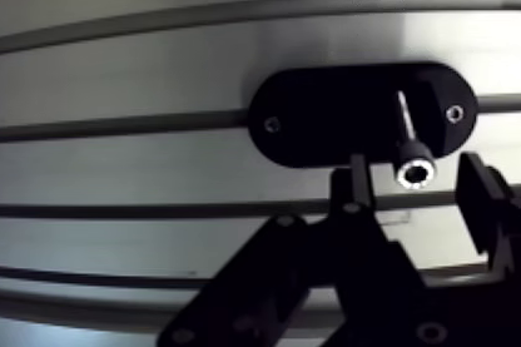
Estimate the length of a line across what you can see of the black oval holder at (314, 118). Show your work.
True size ≈ 10.4 cm
Edge pixels: (248, 121), (478, 109)
Size in the image = √((478 − 248)² + (121 − 109)²) = 230 px
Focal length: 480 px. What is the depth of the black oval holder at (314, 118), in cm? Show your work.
Depth = focal length × true size / size in the image = 480 × 10.4 / 230 = 21.7 cm
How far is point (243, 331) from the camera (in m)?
0.092
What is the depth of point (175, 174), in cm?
23.4
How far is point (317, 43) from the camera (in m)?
0.211
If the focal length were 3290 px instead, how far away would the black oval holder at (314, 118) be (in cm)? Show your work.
Depth = focal length × true size / size in the image = 3290 × 10.4 / 230 = 148.8 cm
